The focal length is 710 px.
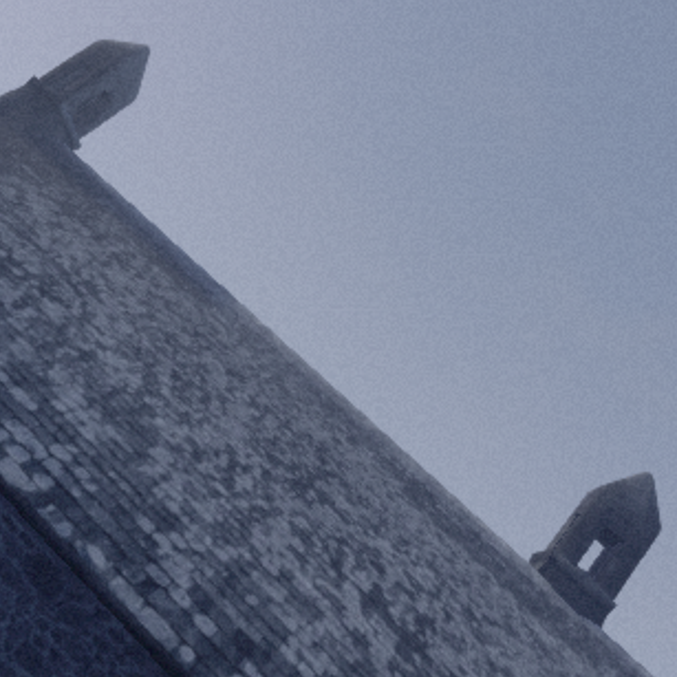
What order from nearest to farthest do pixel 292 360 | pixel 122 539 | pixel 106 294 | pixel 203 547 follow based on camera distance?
1. pixel 122 539
2. pixel 203 547
3. pixel 106 294
4. pixel 292 360

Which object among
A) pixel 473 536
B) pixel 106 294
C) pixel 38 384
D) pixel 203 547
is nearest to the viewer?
pixel 203 547

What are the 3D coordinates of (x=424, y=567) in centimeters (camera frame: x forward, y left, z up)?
(1459, -177, -471)

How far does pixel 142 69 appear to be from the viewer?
21.7 meters

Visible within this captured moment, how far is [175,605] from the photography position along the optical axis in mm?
10220

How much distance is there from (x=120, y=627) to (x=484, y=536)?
9592 mm

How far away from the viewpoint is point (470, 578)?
15344 millimetres

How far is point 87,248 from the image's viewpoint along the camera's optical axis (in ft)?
54.0

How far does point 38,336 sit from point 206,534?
16.1ft

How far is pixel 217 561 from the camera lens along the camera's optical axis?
37.1 ft

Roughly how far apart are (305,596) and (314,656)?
107 cm

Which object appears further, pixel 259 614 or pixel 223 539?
pixel 223 539

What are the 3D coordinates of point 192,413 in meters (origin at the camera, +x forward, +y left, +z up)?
(13.89, 2.85, -1.47)

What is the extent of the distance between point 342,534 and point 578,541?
6799mm

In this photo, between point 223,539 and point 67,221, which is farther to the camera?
point 67,221

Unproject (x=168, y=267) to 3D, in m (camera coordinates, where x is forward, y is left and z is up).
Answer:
(18.21, 4.38, 1.82)

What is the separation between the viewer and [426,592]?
550 inches

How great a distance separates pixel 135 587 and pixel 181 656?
3.80 ft

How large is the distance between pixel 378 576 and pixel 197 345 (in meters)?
6.44

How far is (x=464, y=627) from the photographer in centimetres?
1381

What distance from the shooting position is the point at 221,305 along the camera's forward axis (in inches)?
721

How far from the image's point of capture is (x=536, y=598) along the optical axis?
1626cm

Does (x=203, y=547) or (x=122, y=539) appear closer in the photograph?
(x=122, y=539)
